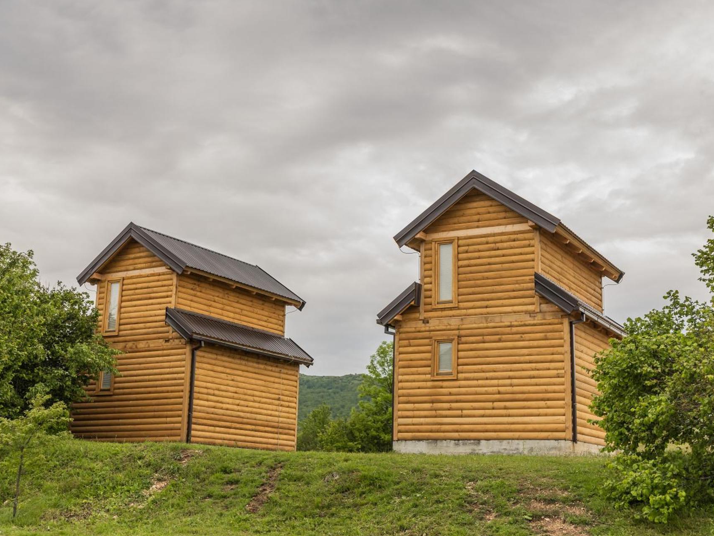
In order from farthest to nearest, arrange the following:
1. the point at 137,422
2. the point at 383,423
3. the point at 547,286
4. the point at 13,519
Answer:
the point at 383,423 > the point at 137,422 > the point at 547,286 > the point at 13,519

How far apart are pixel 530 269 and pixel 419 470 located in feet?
27.1

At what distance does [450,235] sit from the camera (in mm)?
27910

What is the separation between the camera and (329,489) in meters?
21.4

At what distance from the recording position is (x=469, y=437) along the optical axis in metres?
25.9

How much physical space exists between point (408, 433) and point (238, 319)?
1120cm

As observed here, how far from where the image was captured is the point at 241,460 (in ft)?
80.5

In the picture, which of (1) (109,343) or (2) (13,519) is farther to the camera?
(1) (109,343)

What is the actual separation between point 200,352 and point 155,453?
6.28 meters

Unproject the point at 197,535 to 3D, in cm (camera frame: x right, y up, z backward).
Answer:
(-388, -650, -1958)

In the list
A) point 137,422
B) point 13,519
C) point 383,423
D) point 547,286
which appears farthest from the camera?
point 383,423

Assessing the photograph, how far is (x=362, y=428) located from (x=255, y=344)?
74.6 ft

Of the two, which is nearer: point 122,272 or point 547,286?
point 547,286

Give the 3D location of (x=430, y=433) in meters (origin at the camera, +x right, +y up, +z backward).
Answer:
(2.43, -5.43, -26.55)

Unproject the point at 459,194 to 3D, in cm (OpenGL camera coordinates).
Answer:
(348, 249, -2746)

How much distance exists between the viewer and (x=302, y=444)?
6745 cm

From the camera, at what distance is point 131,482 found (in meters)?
23.7

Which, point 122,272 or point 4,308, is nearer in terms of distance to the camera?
point 4,308

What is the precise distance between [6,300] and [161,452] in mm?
8028

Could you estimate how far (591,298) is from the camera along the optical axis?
31.3 meters

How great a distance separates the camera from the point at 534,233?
26616 mm

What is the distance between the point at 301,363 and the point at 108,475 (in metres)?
12.9

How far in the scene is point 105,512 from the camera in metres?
21.9
